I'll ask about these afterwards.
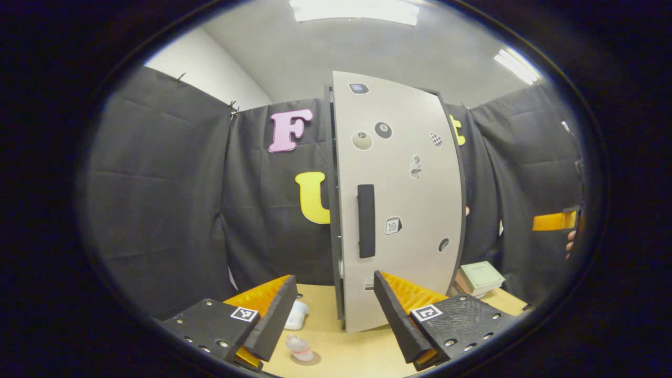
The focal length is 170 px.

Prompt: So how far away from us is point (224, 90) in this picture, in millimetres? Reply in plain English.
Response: The depth at point (224, 90) is 1203 mm.

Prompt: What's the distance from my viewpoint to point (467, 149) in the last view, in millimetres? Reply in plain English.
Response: From where the picture was taken, point (467, 149) in the last view is about 826 mm away.

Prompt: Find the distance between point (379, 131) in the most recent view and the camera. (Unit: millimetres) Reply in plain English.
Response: The range from the camera to point (379, 131) in the most recent view is 359 mm.

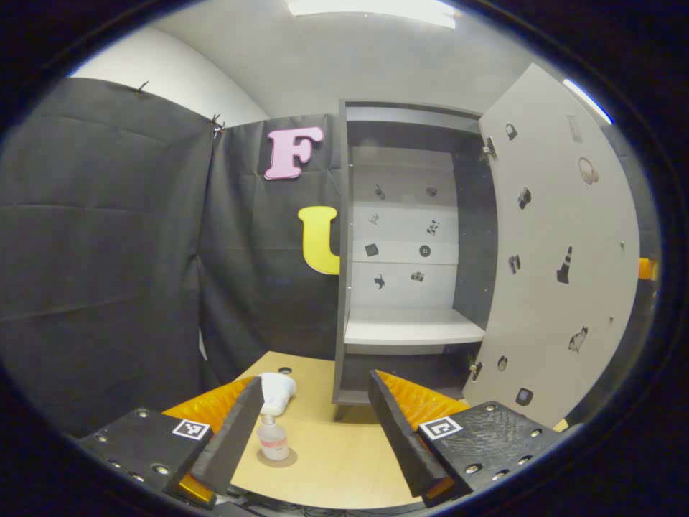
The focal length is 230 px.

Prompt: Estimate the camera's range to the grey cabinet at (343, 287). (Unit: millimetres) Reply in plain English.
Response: The grey cabinet at (343, 287) appears at a camera distance of 469 mm.

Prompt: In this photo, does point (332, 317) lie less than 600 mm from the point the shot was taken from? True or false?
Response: false

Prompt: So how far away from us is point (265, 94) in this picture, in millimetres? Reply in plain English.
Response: Measured from the camera, point (265, 94) is 1826 mm away.

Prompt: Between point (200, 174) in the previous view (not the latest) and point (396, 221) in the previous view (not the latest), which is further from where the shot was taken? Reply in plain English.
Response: Out of point (396, 221) in the previous view (not the latest) and point (200, 174) in the previous view (not the latest), the one further from the camera is point (200, 174) in the previous view (not the latest).

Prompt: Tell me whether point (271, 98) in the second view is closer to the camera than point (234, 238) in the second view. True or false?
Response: false

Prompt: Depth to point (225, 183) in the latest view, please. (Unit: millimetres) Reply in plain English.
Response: The z-distance from the camera to point (225, 183) in the latest view is 957 mm.

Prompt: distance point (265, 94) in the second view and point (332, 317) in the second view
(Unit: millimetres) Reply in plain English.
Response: Going straight from point (265, 94) in the second view to point (332, 317) in the second view covers 2664 mm.

